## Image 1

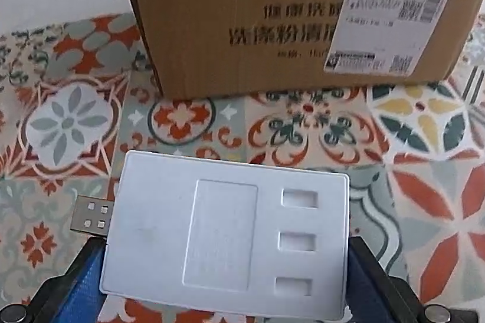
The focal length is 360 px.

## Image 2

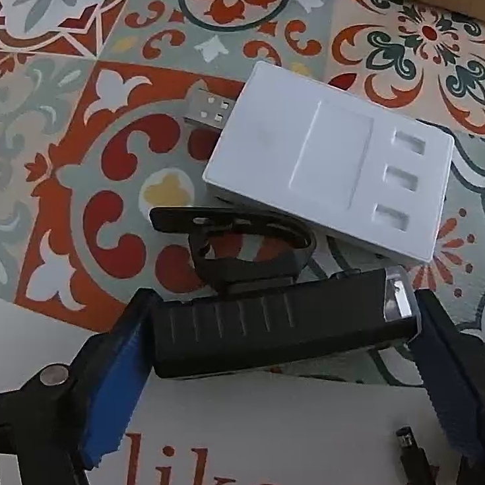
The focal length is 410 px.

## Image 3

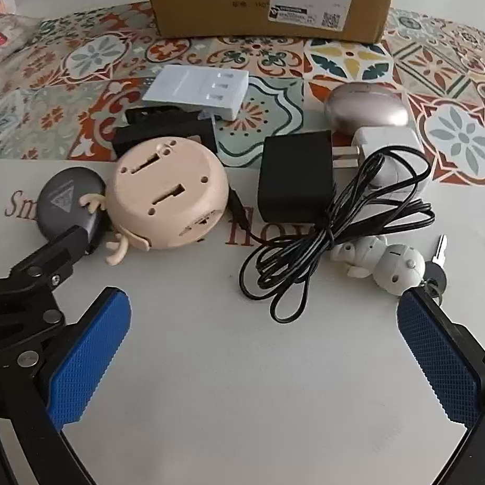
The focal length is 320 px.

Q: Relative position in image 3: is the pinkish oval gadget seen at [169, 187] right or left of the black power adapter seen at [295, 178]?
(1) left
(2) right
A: 1
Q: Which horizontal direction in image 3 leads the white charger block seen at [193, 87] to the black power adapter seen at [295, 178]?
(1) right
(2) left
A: 1
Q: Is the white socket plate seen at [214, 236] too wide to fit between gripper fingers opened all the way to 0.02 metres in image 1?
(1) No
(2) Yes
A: 2
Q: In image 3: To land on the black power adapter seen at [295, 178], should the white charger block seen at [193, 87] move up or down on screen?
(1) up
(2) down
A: 2
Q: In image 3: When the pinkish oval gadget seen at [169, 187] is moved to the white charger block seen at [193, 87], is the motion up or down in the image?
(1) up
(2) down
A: 1
